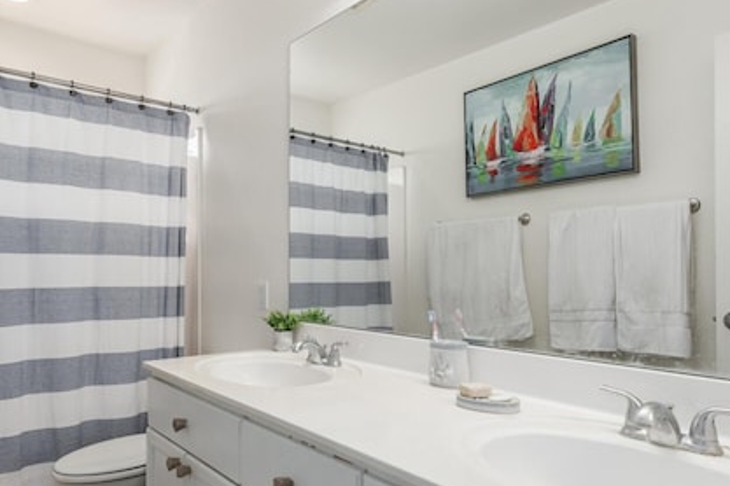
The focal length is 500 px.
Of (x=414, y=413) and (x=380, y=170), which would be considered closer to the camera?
(x=414, y=413)

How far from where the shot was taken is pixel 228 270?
7.46 ft

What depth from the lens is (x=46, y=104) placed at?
2092mm

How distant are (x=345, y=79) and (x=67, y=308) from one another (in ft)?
4.96

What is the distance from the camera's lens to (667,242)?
3.42 feet

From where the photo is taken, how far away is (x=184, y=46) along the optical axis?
266 cm

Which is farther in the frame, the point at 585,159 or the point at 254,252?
the point at 254,252

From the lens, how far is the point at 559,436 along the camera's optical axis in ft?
3.06

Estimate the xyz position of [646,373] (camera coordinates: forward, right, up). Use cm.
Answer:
(103, 56, -26)

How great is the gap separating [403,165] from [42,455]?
1.90 meters

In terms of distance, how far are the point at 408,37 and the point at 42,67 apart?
2.19 m

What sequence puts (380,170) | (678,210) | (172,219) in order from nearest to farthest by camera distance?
(678,210), (380,170), (172,219)

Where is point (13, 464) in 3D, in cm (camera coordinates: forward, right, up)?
(192, -143, -90)

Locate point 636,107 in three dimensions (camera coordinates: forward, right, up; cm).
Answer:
(111, 56, 28)

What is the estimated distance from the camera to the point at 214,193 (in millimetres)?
2405

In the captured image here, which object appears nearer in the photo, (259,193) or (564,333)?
(564,333)

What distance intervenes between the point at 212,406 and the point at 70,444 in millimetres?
1269

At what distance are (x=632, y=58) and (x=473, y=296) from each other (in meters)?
0.65

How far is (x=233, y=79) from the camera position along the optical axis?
226 centimetres

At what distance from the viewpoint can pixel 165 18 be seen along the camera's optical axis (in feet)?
8.54

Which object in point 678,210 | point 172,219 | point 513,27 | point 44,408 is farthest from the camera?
point 172,219

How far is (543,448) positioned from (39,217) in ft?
6.84

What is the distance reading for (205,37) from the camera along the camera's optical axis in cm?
248
